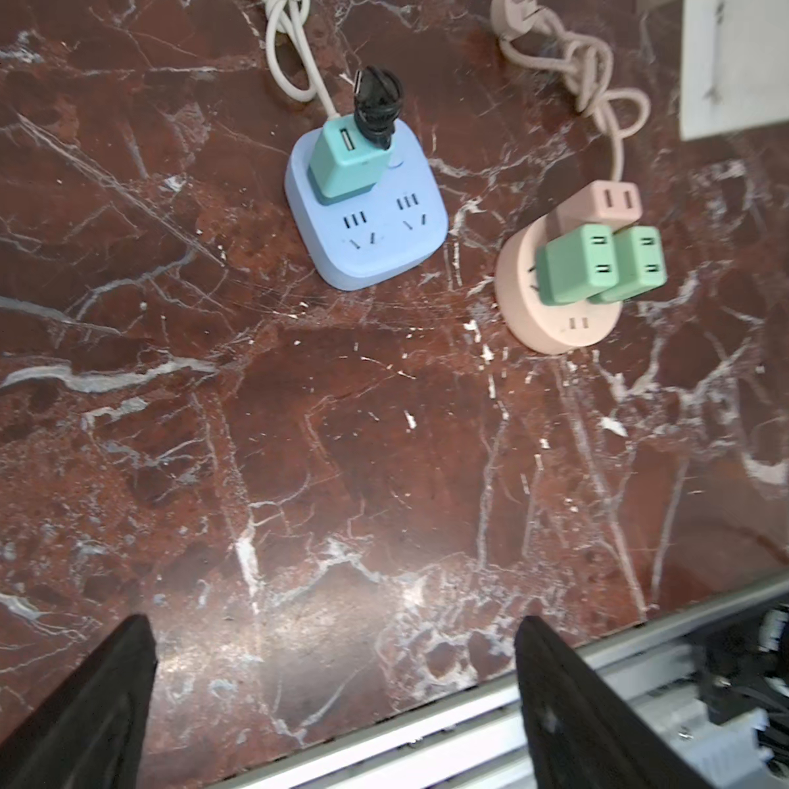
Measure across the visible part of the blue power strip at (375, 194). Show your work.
Real span ≈ 10.3 cm
Opposite edges: (297, 225), (431, 172)
Span in pixels = √((431 - 297)² + (225 - 172)²) = 144 px
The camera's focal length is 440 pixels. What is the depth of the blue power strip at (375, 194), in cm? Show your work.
Distance from the camera = focal length × real span / span in pixels = 440 × 10.3 / 144 = 31.5 cm
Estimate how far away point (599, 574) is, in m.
0.358
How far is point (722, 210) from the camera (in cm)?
45.1
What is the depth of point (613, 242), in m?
0.313
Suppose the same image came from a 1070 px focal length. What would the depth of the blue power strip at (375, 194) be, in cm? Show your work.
Distance from the camera = focal length × real span / span in pixels = 1070 × 10.3 / 144 = 76.5 cm
